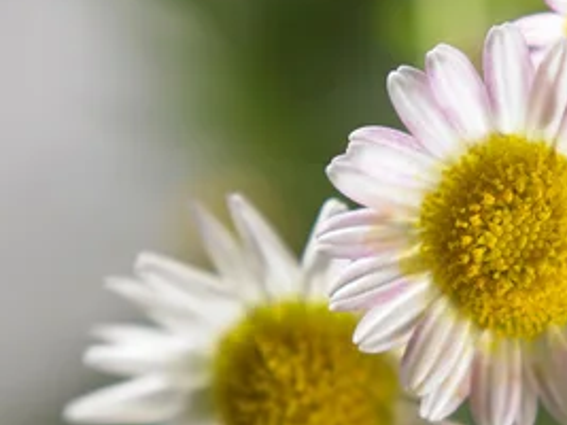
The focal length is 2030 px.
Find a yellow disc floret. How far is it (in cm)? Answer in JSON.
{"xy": [519, 236], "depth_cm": 10.6}
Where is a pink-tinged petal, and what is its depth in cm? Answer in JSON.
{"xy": [508, 77], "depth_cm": 10.2}
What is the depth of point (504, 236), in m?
0.106
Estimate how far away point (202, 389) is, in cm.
12.1
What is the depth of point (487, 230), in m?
0.106
